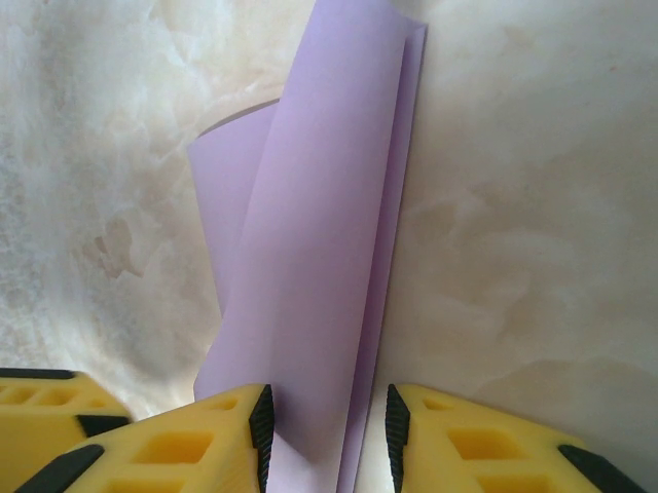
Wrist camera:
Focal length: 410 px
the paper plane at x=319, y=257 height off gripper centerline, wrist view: 3.6 centimeters up.
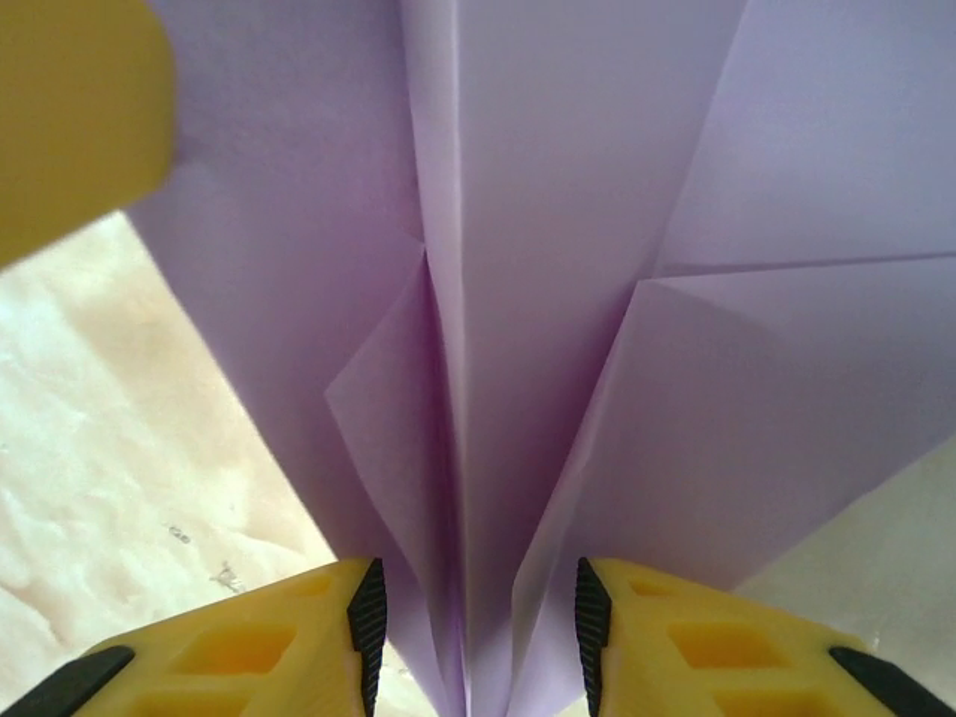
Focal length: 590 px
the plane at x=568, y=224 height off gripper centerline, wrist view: 5.6 centimeters up.
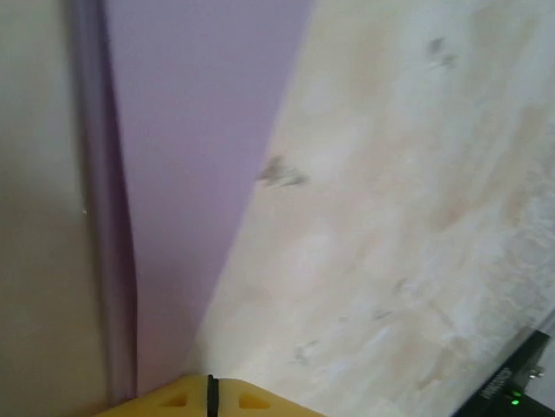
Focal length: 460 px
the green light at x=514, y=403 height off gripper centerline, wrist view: 17.5 centimeters down.
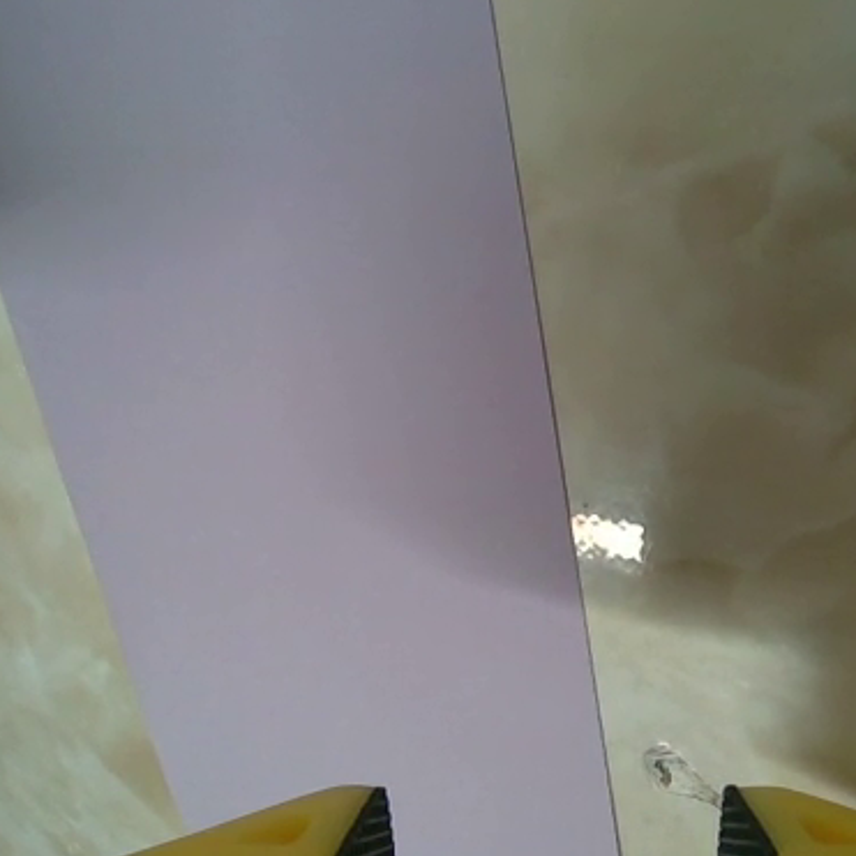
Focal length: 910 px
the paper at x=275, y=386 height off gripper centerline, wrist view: 3.1 centimeters up.
